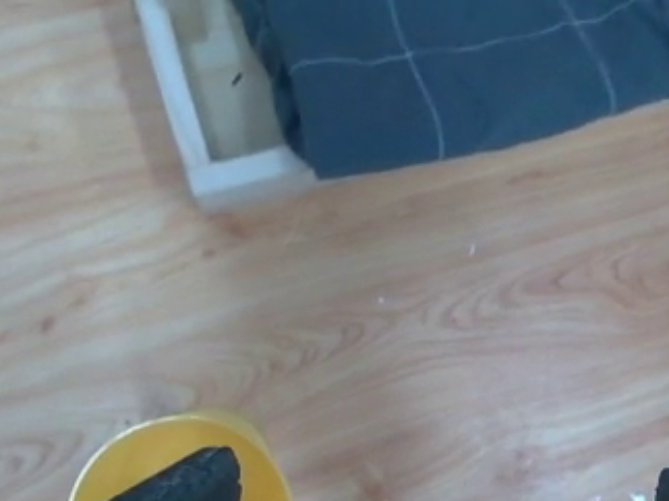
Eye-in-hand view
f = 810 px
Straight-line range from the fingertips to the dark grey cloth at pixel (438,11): 0.365 m.
